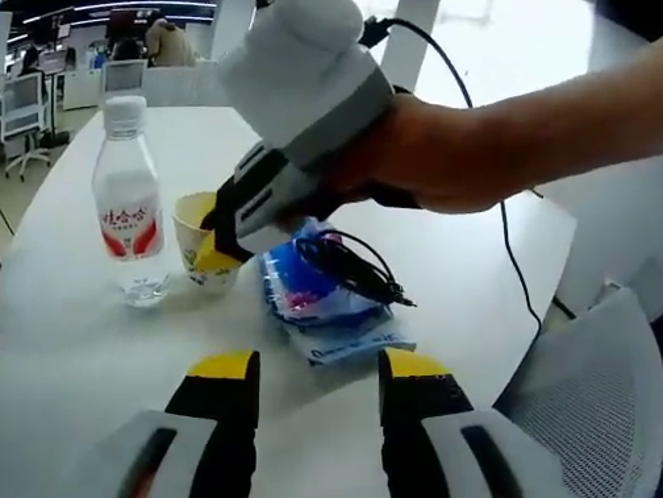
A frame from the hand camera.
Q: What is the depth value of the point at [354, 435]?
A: 17.6 centimetres
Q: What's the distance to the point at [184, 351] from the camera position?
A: 19.2 centimetres
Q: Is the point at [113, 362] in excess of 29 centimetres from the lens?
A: Nope
